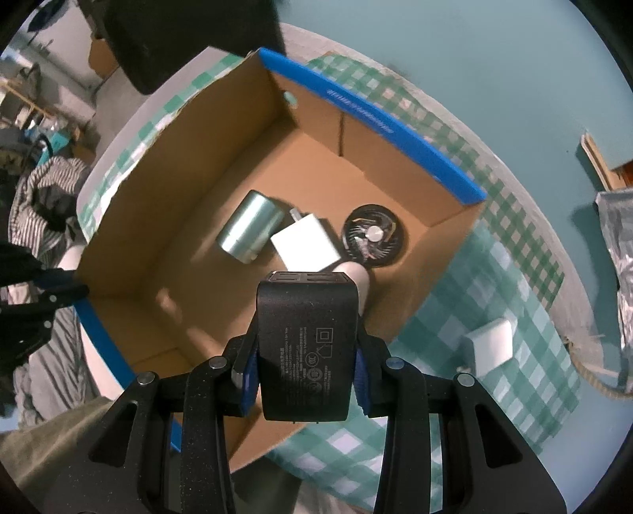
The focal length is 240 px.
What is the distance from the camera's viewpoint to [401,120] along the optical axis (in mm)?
586

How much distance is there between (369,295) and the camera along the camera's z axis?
9.20 inches

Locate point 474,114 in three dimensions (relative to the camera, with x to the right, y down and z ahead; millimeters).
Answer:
(451, -380, 454)

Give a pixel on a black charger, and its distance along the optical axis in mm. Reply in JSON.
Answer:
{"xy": [306, 336], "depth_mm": 90}

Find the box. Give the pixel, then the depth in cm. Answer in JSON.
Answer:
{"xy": [237, 166], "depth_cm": 26.1}

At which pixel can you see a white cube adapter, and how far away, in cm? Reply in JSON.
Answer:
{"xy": [493, 346], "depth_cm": 19.2}

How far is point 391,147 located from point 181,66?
799mm

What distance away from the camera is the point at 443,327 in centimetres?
22.7

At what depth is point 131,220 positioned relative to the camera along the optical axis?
18.8 centimetres

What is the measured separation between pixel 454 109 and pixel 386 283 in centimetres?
61.9

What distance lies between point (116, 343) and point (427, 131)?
787mm

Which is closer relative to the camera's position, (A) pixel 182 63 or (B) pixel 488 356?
(B) pixel 488 356

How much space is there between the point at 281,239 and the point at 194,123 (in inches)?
5.25

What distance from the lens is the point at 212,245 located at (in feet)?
0.837

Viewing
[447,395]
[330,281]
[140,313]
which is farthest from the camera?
[140,313]

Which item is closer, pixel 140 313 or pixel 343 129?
pixel 343 129

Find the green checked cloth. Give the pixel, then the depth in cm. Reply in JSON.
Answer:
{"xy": [514, 276], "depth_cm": 22.0}

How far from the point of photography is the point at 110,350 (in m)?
0.155

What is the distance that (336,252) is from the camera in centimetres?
21.8

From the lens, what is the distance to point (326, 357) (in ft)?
0.291

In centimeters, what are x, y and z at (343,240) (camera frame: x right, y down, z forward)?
(3.3, -1.4, 21.8)
